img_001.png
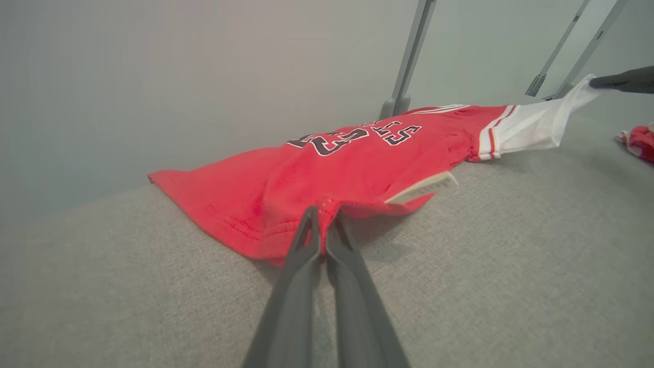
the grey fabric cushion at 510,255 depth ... 19.1 cm
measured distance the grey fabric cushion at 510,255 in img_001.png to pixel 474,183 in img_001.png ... 8.5 cm
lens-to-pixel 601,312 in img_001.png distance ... 16.3 cm
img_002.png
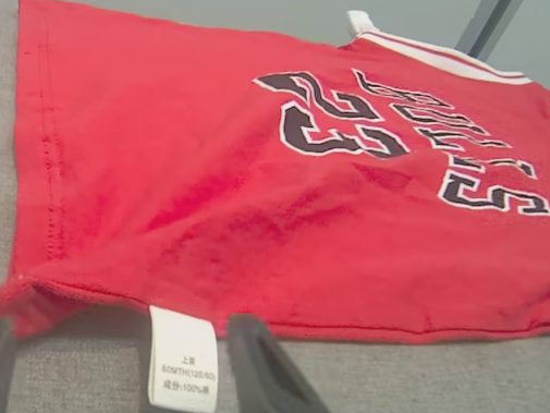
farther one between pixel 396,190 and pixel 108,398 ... pixel 396,190
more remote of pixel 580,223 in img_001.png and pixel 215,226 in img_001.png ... pixel 580,223 in img_001.png
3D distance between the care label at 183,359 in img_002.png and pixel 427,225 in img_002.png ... 15.0 cm
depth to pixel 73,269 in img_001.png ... 15.2 cm
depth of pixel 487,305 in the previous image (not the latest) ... 15.9 cm
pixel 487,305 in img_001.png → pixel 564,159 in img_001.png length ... 30.1 cm
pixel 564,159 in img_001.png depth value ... 33.3 cm
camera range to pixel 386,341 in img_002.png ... 21.3 cm
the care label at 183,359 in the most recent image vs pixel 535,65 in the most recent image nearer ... the care label at 183,359 in the most recent image
